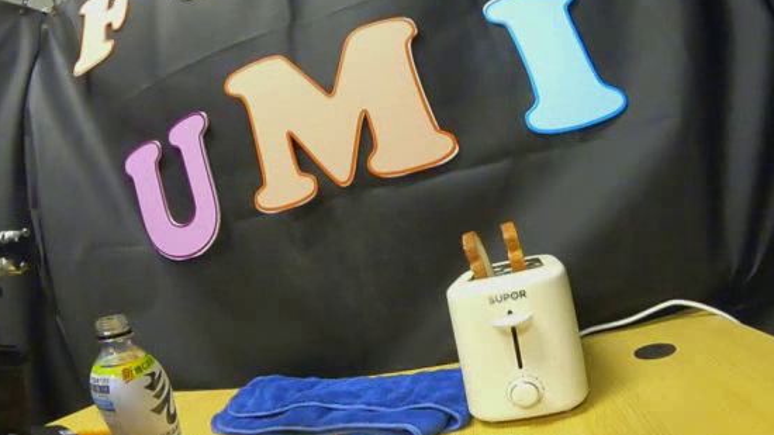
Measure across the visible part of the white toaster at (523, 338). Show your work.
True span ~ 12.0 cm
Edges: (458, 352), (577, 327)
Span in pixels = sqrt((577 - 458)**2 + (352 - 327)**2) = 122 px
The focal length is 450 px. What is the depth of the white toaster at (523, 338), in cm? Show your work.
Distance = focal length * true span / span in pixels = 450 * 12.0 / 122 = 44.3 cm
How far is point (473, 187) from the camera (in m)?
0.721
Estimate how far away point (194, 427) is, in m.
0.578
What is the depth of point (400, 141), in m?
0.752
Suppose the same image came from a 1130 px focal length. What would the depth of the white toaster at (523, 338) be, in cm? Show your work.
Distance = focal length * true span / span in pixels = 1130 * 12.0 / 122 = 111.1 cm
